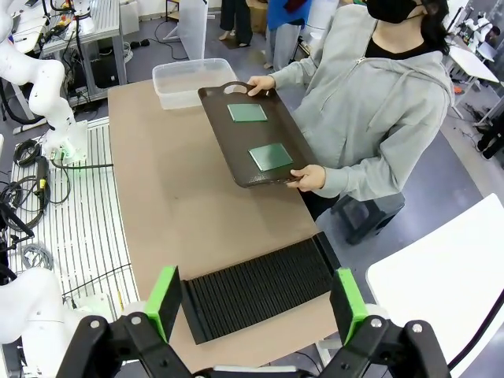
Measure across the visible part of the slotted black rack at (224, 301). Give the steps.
Actual span ≈ 17.6 cm
Opposite edges: (252, 259), (272, 317)
Apparent span = √((272 − 252)² + (317 − 259)²) = 61 px
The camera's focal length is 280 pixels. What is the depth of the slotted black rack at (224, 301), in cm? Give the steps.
Depth = focal length × actual span ÷ apparent span = 280 × 17.6 ÷ 61 = 80.8 cm
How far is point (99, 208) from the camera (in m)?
0.961
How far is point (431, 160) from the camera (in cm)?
255.3
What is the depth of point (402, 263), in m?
0.900
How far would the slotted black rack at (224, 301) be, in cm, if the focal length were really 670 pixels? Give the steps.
Depth = focal length × actual span ÷ apparent span = 670 × 17.6 ÷ 61 = 193.3 cm
